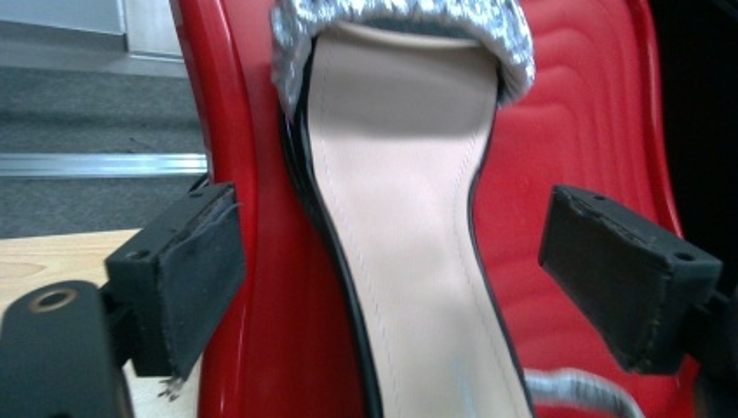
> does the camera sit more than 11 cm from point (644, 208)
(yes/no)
Yes
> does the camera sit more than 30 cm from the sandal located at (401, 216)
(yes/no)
No
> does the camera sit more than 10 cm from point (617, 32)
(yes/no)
Yes
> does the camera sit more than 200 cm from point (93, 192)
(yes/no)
No
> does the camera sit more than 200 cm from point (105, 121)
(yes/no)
No
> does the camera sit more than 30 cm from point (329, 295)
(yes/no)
No
